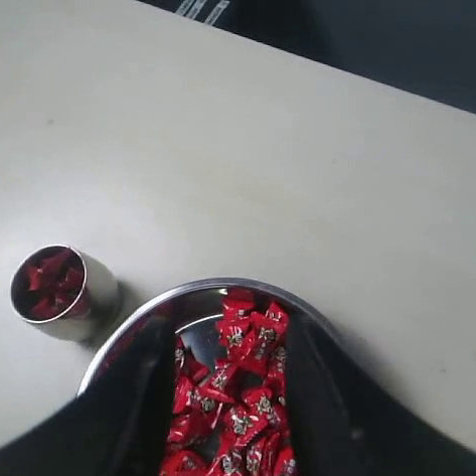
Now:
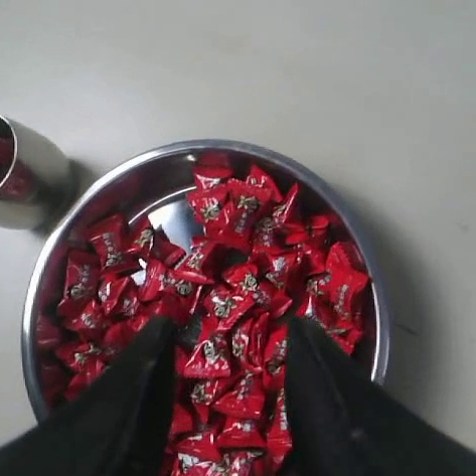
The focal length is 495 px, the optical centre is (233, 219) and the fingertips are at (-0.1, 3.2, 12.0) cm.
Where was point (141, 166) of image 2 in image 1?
[180, 295]
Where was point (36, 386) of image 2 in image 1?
out of view
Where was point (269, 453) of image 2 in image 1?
out of view
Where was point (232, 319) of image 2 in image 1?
[249, 437]
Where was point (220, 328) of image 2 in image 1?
[237, 444]
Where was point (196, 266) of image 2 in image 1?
[220, 386]
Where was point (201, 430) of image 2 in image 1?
out of view
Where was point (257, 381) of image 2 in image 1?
out of view
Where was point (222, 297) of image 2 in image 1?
[240, 415]
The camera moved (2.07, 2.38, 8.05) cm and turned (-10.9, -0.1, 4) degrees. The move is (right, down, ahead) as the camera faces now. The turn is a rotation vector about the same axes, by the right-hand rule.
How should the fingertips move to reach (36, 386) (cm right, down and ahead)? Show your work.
Same point in image 1: out of view, so can't triangulate
Estimated depth ≈ 31.7 cm
Right of the camera = (x - centre x) · depth / focal length = (36 - 233) · 31.7 / 495 = -12.6 cm
Down from the camera = (y - centre y) · depth / focal length = (386 - 219) · 31.7 / 495 = 10.7 cm
Offset = (right, down, depth) - fingertips = (-12.6, 10.7, 31.7) - (-0.1, 3.2, 12.0) = (-12.5, 7.5, 19.7) cm
Is that point where the fingertips would close? no
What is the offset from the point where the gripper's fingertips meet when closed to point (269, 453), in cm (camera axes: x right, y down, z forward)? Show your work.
Same point in image 1: out of view, so can't triangulate
Estimated depth ≈ 28.2 cm
Right of the camera = (x - centre x) · depth / focal length = (269 - 233) · 28.2 / 495 = 2.1 cm
Down from the camera = (y - centre y) · depth / focal length = (453 - 219) · 28.2 / 495 = 13.3 cm
Offset = (right, down, depth) - fingertips = (2.1, 13.3, 28.2) - (-0.1, 3.2, 12.0) = (2.2, 10.1, 16.2) cm
Is that point where the fingertips would close? no
